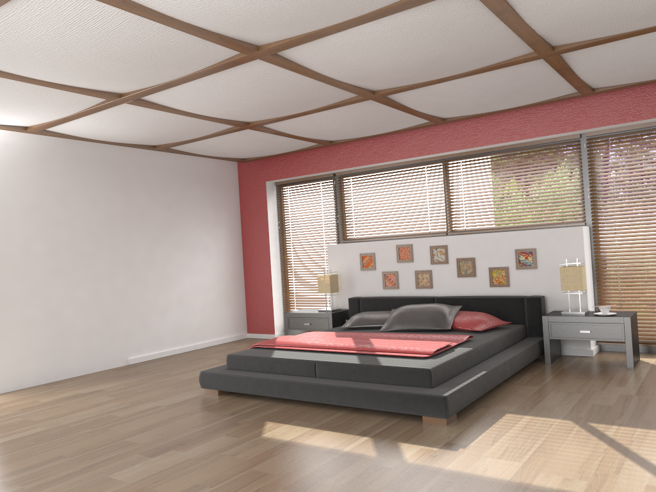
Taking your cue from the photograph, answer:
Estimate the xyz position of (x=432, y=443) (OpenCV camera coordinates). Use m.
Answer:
(0.58, 1.10, 3.17)

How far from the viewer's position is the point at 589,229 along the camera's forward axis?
18.0 feet

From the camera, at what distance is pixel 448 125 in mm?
6081

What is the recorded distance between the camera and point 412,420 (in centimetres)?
361

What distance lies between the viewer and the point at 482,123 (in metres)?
5.87

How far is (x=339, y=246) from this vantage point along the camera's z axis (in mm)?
6808

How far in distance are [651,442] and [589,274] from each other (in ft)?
8.57

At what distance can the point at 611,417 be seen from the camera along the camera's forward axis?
11.3ft

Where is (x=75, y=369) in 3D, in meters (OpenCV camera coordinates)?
(-2.56, 1.26, 5.78)

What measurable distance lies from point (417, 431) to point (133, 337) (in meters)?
4.01

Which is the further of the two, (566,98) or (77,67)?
(566,98)

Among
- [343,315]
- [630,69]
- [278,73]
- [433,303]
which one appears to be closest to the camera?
[278,73]

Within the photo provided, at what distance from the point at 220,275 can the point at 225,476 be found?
477cm

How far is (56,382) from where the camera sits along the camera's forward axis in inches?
218

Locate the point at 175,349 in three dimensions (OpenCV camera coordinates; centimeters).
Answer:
(-182, 124, 680)

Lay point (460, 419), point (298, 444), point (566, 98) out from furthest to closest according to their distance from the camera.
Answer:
point (566, 98) → point (460, 419) → point (298, 444)

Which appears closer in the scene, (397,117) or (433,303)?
(397,117)

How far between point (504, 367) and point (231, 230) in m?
4.45

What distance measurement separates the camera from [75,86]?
400cm

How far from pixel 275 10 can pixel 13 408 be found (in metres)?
3.80

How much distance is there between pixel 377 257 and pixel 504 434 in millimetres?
3427

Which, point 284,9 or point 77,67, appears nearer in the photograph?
point 284,9

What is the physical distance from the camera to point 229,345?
723 centimetres
